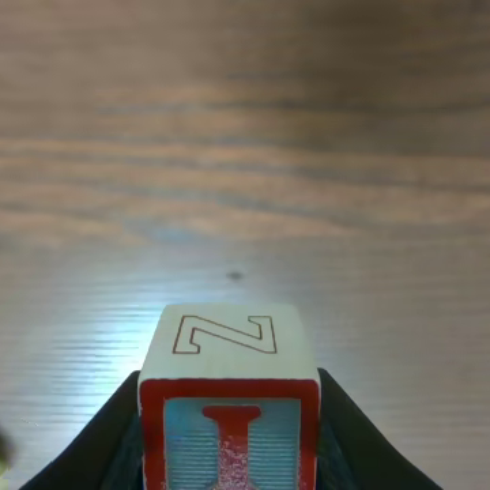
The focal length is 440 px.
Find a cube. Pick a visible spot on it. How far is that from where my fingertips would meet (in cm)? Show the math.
Where the fingertips would meet: pixel (220, 405), depth ≈ 9.5 cm
Cube: pixel (230, 379), depth ≈ 7.2 cm
Ahead = object depth - fingertip depth = 7.2 - 9.5 = -2.3 cm
Right of the fingertips ≈ 0.2 cm
Down from the fingertips ≈ -1.3 cm
Distance = √(ahead² + right² + down²) = √((-2.3)² + 0.2² + (-1.3)²) = 2.6 cm
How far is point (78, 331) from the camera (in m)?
0.220
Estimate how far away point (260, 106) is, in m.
0.197
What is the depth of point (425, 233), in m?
0.196
